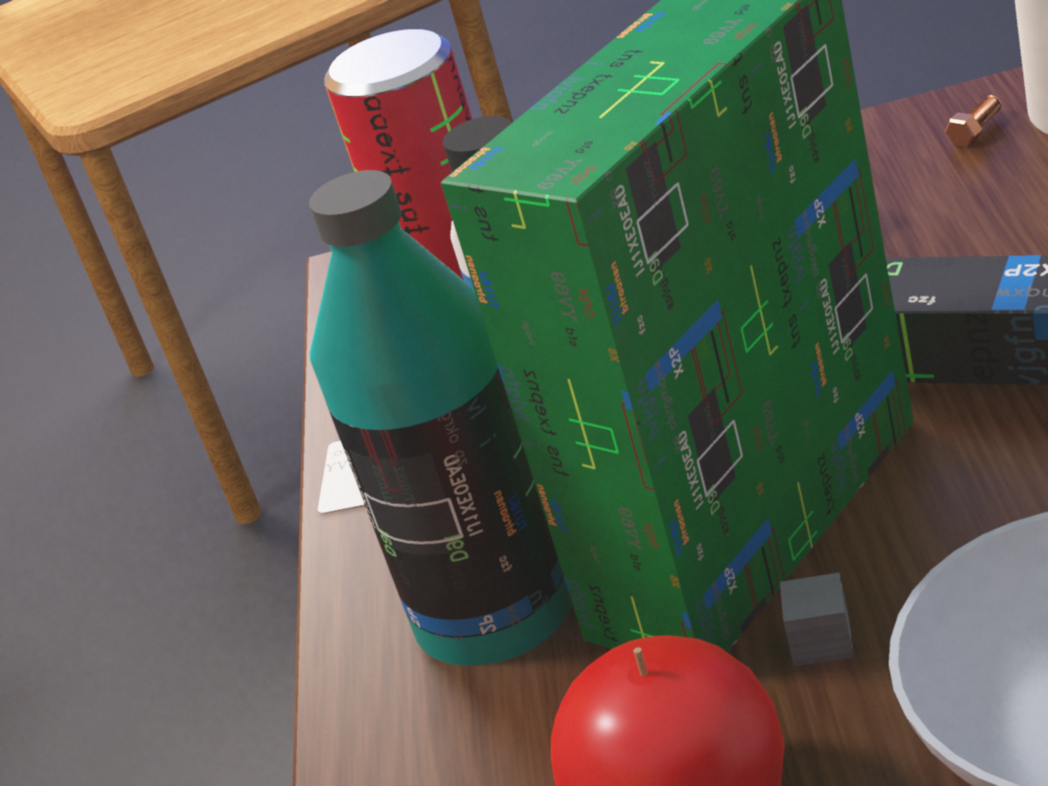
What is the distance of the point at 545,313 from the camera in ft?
2.080

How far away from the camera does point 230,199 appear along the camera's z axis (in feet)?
8.438

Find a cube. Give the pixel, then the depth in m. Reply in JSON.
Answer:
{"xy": [816, 619], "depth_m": 0.685}

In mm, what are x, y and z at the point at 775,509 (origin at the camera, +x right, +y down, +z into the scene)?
(96, 44, 722)

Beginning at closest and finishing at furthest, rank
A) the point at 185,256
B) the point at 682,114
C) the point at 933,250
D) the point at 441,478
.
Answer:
the point at 682,114 < the point at 441,478 < the point at 933,250 < the point at 185,256

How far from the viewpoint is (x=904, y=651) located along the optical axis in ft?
2.110

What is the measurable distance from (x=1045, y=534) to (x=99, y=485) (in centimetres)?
153.2

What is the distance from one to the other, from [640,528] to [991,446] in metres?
0.182

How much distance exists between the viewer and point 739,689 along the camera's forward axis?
609 millimetres

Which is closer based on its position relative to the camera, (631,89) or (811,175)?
(631,89)

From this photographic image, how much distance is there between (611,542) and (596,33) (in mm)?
2108

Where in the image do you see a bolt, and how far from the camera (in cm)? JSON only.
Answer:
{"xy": [971, 122], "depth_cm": 96.9}

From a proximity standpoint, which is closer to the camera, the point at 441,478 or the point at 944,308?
the point at 441,478

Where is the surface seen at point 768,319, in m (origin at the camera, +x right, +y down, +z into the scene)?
(0.089, -0.027, 0.693)

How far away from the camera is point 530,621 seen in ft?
2.419

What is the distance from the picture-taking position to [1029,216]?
90.9 cm

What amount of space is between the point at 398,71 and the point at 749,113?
0.310 m

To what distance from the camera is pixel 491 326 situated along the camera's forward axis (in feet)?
2.152

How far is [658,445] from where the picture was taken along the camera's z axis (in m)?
0.652
